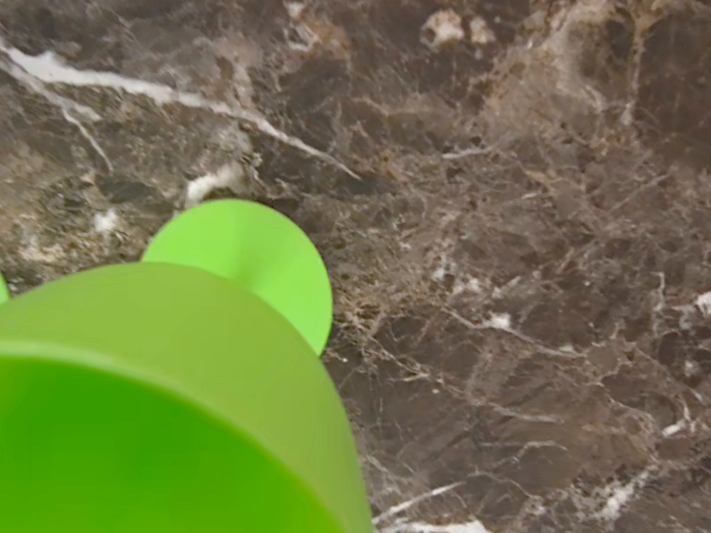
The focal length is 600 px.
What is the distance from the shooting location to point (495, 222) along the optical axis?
24.6 centimetres

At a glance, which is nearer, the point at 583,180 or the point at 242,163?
the point at 242,163

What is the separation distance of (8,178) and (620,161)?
0.777 feet

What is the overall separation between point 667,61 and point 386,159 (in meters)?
0.120

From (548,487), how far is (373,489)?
7.7 cm

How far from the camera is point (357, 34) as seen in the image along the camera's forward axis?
22.7 cm

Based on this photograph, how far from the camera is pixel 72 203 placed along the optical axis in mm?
214

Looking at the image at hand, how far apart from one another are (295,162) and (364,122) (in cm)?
3.0

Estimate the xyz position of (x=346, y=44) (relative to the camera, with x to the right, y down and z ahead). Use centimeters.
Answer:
(-0.4, -7.8, 22.7)

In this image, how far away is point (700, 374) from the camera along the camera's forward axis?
273 mm

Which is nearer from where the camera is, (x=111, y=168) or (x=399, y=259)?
(x=111, y=168)

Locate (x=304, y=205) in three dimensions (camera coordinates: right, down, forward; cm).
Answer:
(-2.0, -2.2, 23.1)

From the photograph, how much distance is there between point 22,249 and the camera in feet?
0.697

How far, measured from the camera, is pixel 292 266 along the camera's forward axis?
0.753 feet

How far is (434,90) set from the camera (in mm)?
235

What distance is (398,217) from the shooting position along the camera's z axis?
0.782 feet

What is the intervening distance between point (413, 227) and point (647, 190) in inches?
3.91

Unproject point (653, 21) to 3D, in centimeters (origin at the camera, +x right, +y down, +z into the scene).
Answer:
(11.7, -9.1, 24.9)

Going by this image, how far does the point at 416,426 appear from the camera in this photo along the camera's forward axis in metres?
0.250

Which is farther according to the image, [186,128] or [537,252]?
[537,252]

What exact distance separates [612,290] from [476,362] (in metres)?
0.064
